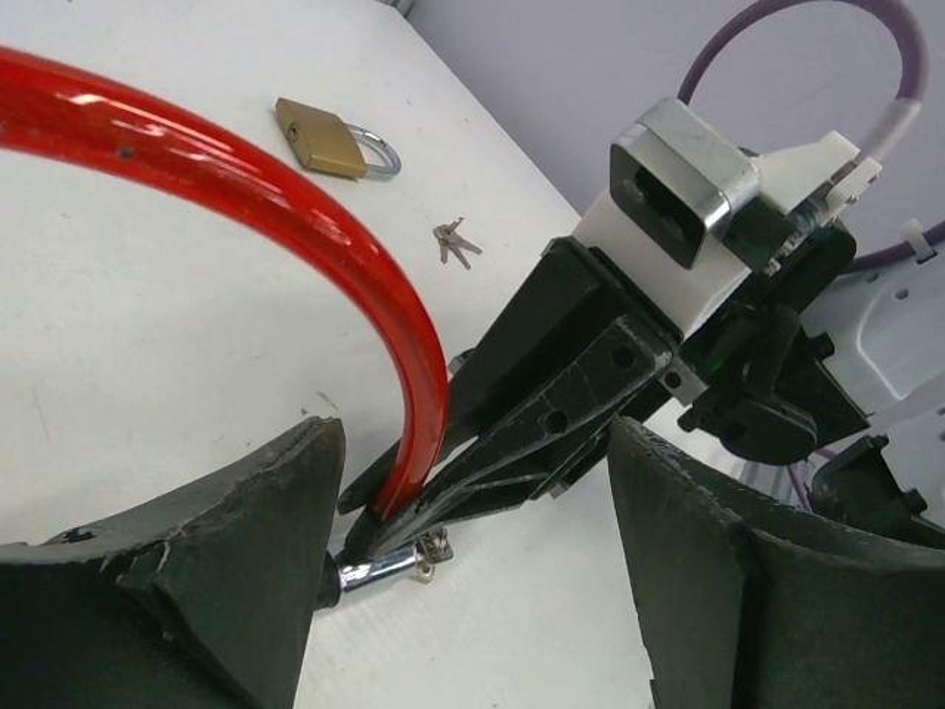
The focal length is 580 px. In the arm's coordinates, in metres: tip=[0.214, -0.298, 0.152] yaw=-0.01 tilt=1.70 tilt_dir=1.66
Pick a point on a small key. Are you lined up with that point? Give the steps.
Small key: pixel (451, 242)
Going straight down, the gripper lands at: (271, 617)
Error right in the picture ≈ 0.056 m
Error up in the picture ≈ 0.320 m
Picture right, in the arm's axes = (cos(yaw), sin(yaw)) = (cos(-0.01), sin(-0.01)) = (1.000, -0.010)
Picture up, in the arm's axes = (-sin(yaw), cos(yaw)) = (0.010, 1.000)
Move = error right × picture right + error up × picture up = 0.056 × (1.000, -0.010) + 0.320 × (0.010, 1.000) = (0.059, 0.319) m
Goal = tip + move = (0.214, -0.298) + (0.059, 0.319) = (0.273, 0.021) m
Length of the move = √(0.059² + 0.319²) = 0.324 m
Lined up (within 0.02 m)? 0.324 ≥ 0.02, so no
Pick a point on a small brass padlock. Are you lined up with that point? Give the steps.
Small brass padlock: pixel (322, 141)
Going straight down, the gripper lands at: (271, 617)
Error right in the picture ≈ -0.067 m, after correcting for the viewing angle (in raw pixels, the point is right of the landing spot)
Error up in the picture ≈ 0.319 m
Picture right, in the arm's axes = (cos(yaw), sin(yaw)) = (cos(-0.01), sin(-0.01)) = (1.000, -0.010)
Picture up, in the arm's axes = (-sin(yaw), cos(yaw)) = (0.010, 1.000)
Move = error right × picture right + error up × picture up = -0.067 × (1.000, -0.010) + 0.319 × (0.010, 1.000) = (-0.064, 0.320) m
Goal = tip + move = (0.214, -0.298) + (-0.064, 0.320) = (0.150, 0.022) m
Length of the move = √((-0.064)² + 0.320²) = 0.326 m
Lined up (within 0.02 m)? 0.326 ≥ 0.02, so no
